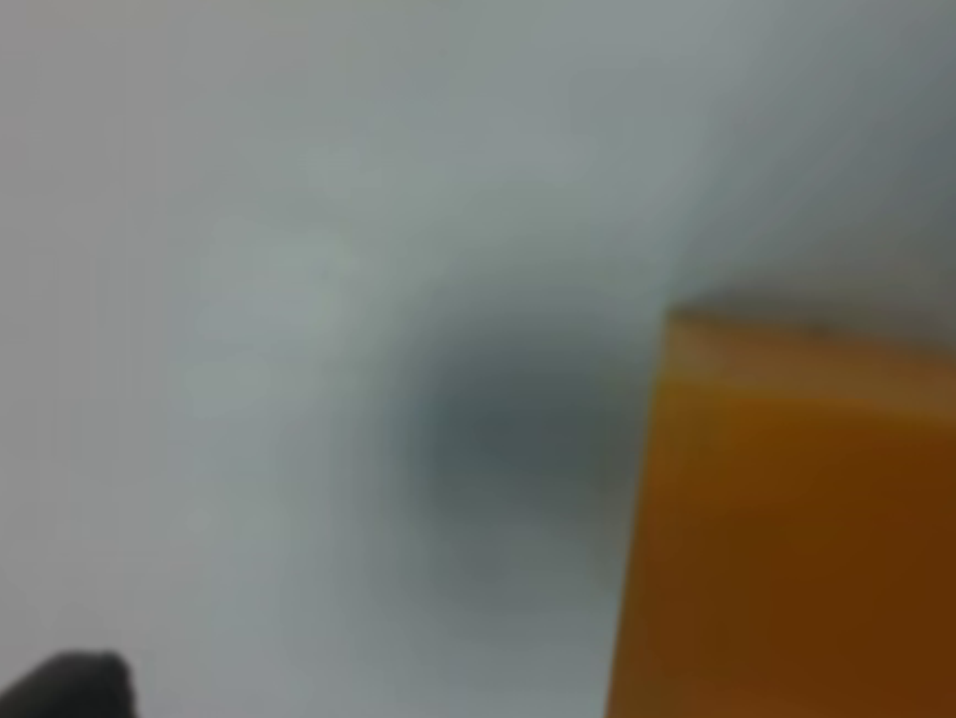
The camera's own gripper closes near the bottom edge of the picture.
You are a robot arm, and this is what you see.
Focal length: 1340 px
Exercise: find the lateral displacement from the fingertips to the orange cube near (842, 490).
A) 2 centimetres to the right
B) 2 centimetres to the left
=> A
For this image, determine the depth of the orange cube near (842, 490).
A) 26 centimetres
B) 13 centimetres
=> B
